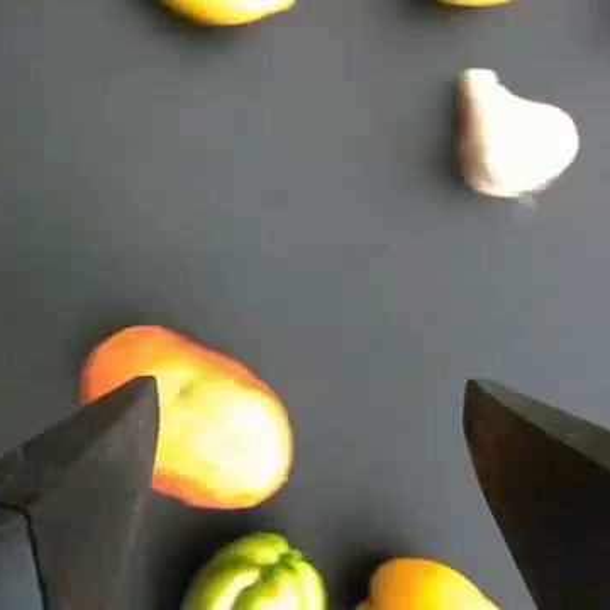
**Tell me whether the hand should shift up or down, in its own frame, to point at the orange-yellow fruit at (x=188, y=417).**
down

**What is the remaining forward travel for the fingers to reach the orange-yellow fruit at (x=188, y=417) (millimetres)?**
75

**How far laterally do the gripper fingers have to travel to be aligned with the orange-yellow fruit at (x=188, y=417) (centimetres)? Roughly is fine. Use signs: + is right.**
-4

